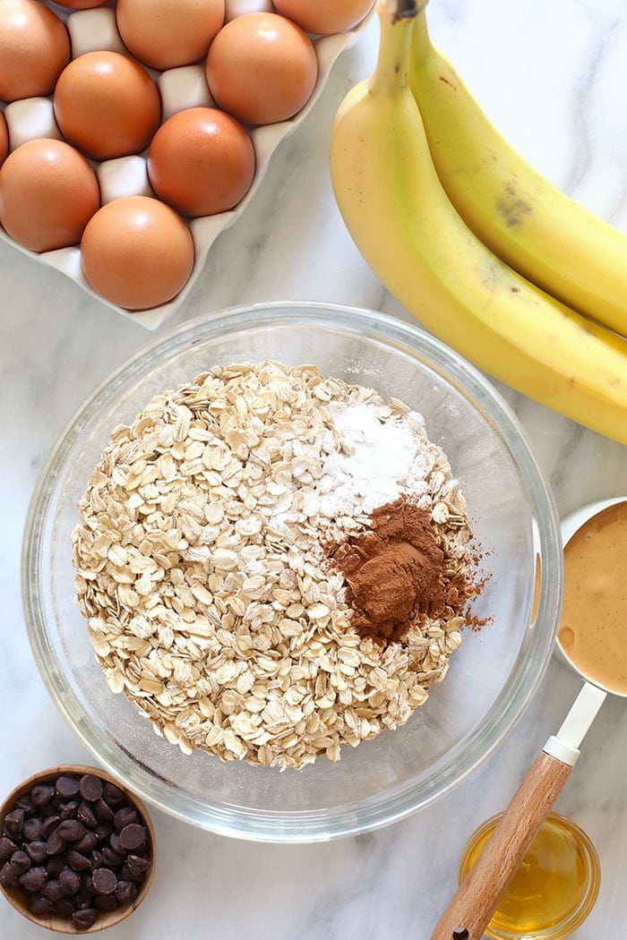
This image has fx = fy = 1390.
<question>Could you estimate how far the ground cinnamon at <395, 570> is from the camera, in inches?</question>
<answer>21 in</answer>
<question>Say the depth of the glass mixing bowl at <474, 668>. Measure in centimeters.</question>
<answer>58 cm</answer>
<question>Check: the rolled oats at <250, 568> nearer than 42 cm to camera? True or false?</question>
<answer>False</answer>
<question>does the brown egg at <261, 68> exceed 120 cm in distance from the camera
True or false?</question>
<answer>False</answer>
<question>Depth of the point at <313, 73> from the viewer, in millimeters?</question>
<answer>570 mm</answer>
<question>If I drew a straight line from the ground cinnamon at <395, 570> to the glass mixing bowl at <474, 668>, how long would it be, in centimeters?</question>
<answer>7 cm</answer>
